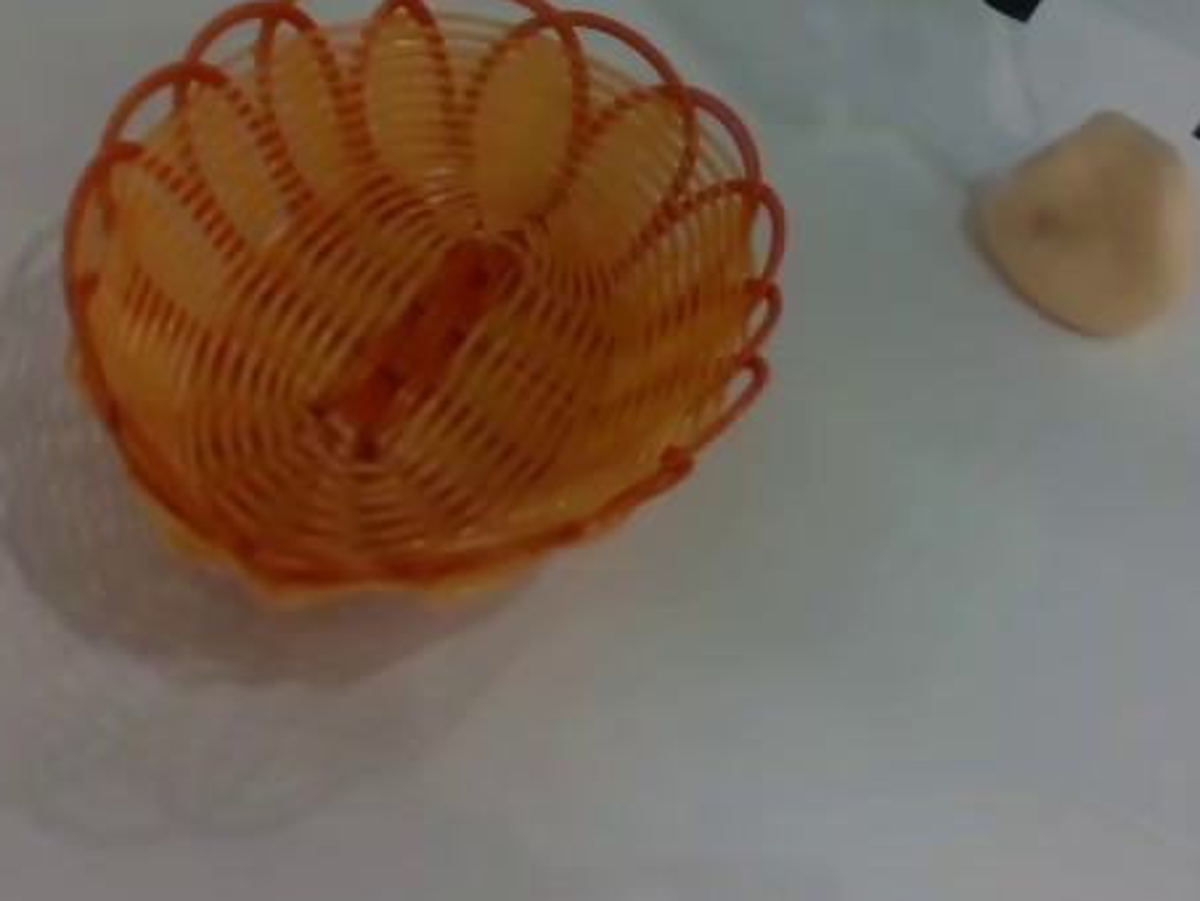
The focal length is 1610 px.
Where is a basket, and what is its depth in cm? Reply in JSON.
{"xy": [425, 287], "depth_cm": 35.5}
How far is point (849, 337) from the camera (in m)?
0.41
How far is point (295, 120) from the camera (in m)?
0.34
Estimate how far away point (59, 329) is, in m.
0.33
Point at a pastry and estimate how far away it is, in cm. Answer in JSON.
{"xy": [1090, 223], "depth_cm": 43.4}
